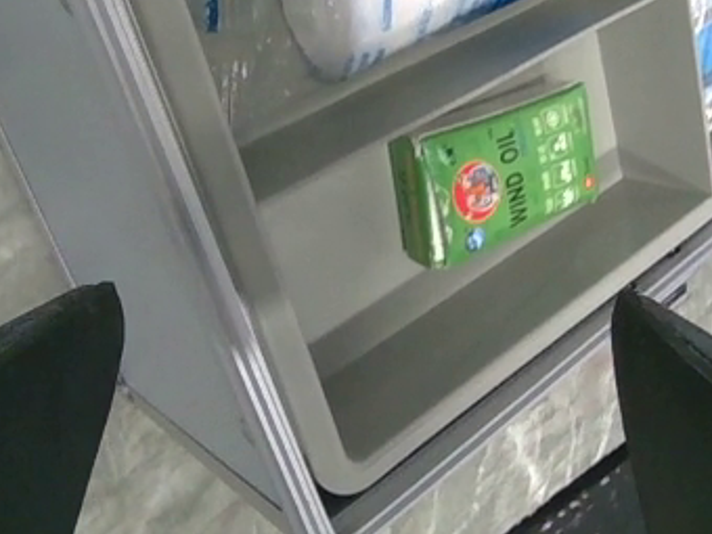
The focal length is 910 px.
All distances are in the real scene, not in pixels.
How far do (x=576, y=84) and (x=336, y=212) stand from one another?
2.95 inches

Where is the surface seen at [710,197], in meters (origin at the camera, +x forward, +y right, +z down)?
(0.262, 0.105, -0.021)

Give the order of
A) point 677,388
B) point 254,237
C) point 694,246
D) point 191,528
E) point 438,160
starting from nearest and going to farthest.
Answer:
1. point 677,388
2. point 254,237
3. point 438,160
4. point 694,246
5. point 191,528

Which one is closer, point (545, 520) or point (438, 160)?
point (438, 160)

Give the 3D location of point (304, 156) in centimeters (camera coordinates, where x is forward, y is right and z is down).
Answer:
(19.3, -1.1, -2.4)

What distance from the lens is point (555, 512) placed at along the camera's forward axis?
440 millimetres

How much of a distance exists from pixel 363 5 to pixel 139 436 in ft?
0.563

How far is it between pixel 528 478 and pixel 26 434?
33.5 centimetres

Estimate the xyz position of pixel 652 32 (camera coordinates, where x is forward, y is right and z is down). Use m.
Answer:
(0.251, 0.085, -0.067)

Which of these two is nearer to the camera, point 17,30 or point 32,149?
point 17,30

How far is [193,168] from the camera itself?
16.4 centimetres

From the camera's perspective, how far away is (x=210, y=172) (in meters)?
0.165

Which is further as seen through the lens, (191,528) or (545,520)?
(545,520)

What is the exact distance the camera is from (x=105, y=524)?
29.8cm

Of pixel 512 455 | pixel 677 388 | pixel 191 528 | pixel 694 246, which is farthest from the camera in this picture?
pixel 512 455

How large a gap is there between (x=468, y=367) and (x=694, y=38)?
0.113 meters

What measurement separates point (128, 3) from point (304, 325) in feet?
0.327

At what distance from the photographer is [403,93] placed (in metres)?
0.206

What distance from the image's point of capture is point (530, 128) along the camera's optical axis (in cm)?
23.0

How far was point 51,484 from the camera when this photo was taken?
0.126m

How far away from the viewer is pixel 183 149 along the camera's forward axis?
0.531 feet

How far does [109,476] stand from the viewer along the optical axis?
29.5cm
